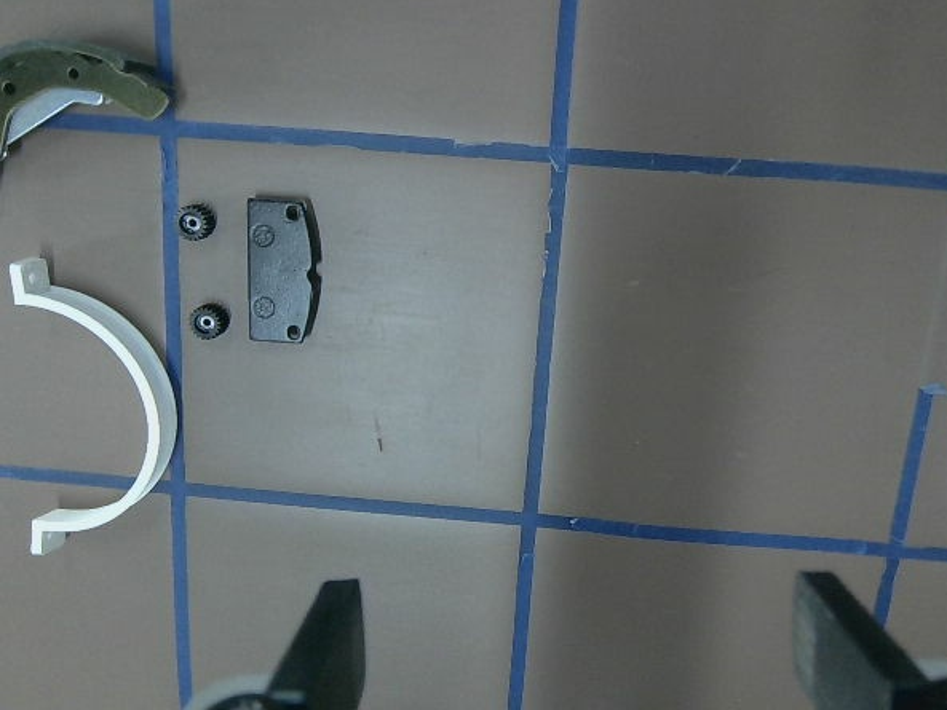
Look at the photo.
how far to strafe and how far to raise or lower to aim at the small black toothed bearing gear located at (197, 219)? Left by 21.0 centimeters; up by 9.2 centimeters
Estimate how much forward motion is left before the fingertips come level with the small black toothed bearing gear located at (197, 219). 30.5 centimeters
